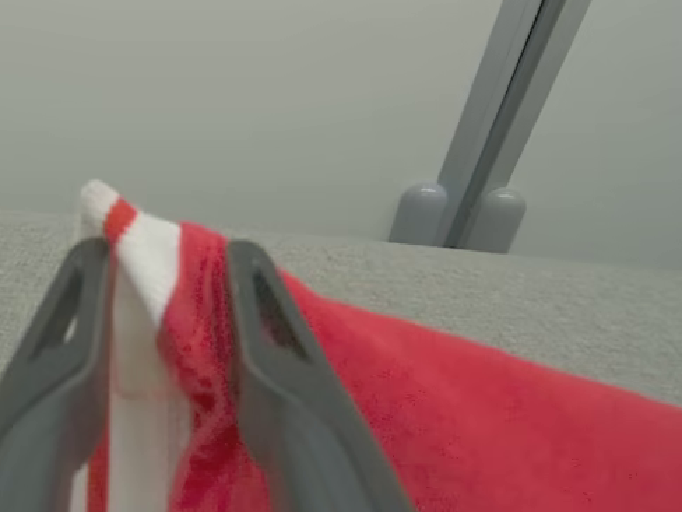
straight-line distance the point at (545, 349) to the point at (25, 165) (millimetres): 461
sensor-to-point at (385, 39) distance (millimetres): 541
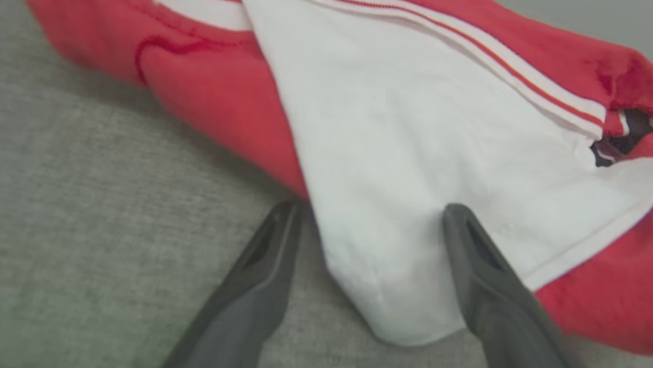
straight-line distance the point at (610, 338) to the white panel at pixel (435, 151) (millimetres): 70
sensor-to-point at (610, 338) distance (millimetres): 97
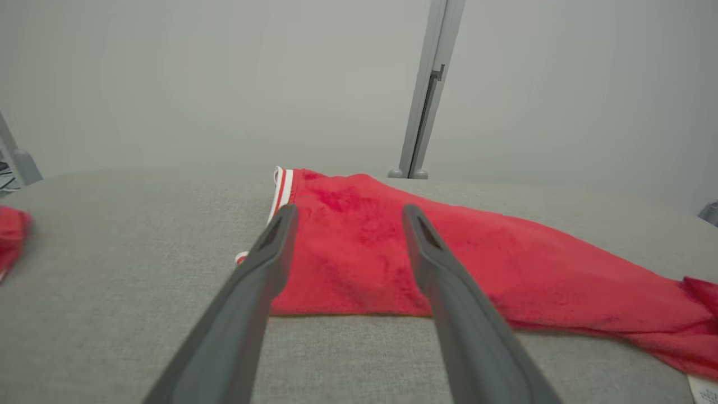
straight-line distance the garment at pixel (477, 252) to the point at (242, 323) (millimetres): 203
sensor-to-garment at pixel (477, 252) distance (millimetres): 225
